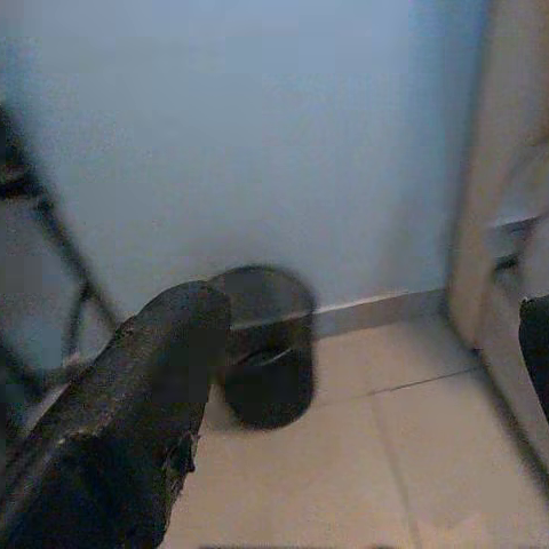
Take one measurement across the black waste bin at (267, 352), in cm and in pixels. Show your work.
Actual size ≈ 32.6 cm
Endpoints: (260, 266), (273, 426)
Apparent size = √((273 - 260)² + (426 - 266)²) = 161 px
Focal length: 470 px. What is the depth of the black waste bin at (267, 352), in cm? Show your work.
Distance from the camera = focal length × actual size / apparent size = 470 × 32.6 / 161 = 95.2 cm
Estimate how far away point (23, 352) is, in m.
0.933
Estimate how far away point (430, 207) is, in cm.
96.5
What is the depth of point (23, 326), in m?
0.897
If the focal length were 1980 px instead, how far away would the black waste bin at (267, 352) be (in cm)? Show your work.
Distance from the camera = focal length × actual size / apparent size = 1980 × 32.6 / 161 = 400.9 cm
